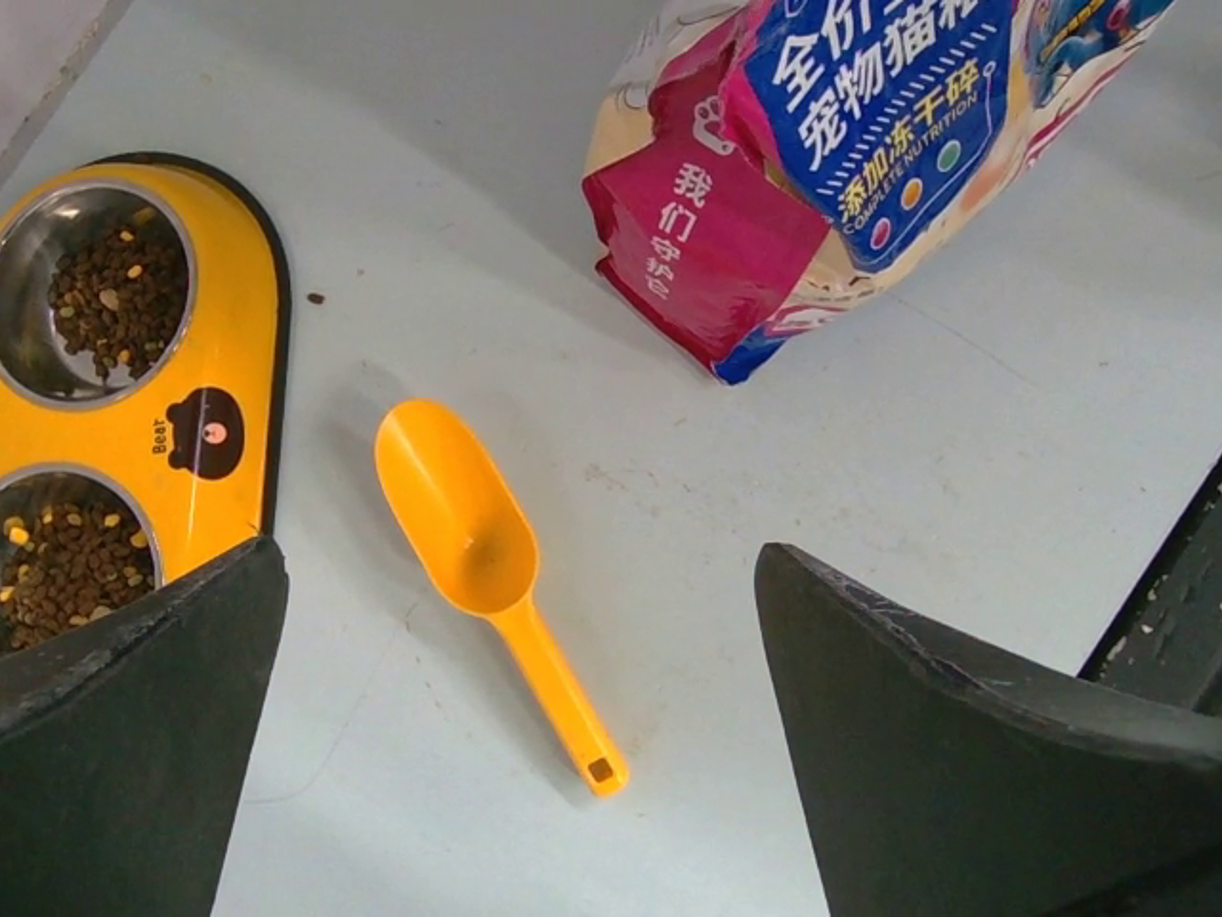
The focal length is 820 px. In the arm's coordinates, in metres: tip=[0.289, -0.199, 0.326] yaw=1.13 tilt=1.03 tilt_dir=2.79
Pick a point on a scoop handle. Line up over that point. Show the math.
Scoop handle: pixel (522, 625)
Spot straight below the gripper: (604, 572)
Error right in the image ≈ -0.041 m
Error up in the image ≈ -0.028 m
Image right, in the arm's axes = (cos(yaw), sin(yaw)) = (cos(1.13), sin(1.13)) = (0.427, 0.904)
Image up, in the arm's axes = (-sin(yaw), cos(yaw)) = (-0.904, 0.427)
Move = error right · image right + error up · image up = -0.041 · (0.427, 0.904) + (-0.028) · (-0.904, 0.427) = (0.008, -0.049) m
New position = tip + move = (0.289, -0.199) + (0.008, -0.049) = (0.297, -0.248) m
Distance to move = √(0.008² + (-0.049)²) = 0.050 m
Lined up before moving (within 0.02 m)? 0.050 ≥ 0.02, so no
